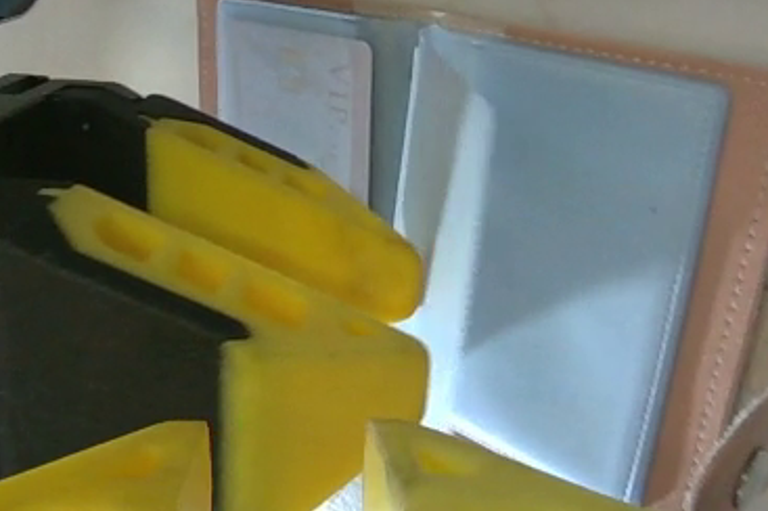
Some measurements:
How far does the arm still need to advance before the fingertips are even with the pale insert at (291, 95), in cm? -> about 13.6 cm
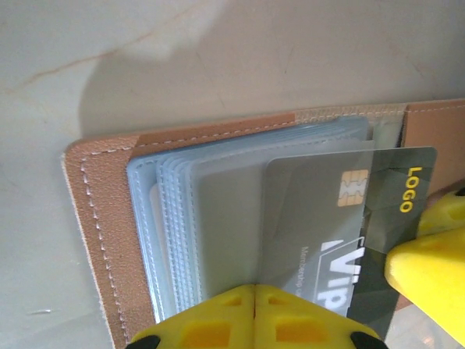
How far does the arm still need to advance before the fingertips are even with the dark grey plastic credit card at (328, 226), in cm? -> about 0.9 cm
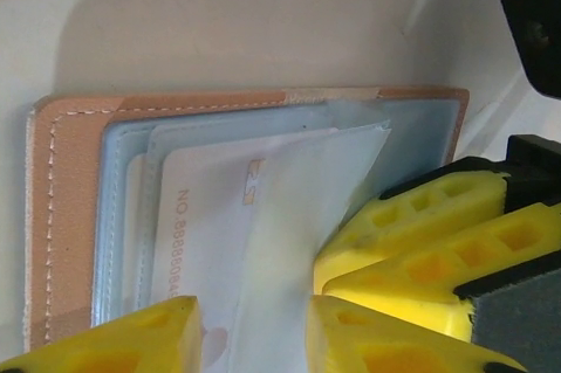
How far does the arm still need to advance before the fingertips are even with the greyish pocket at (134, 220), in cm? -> about 1.3 cm
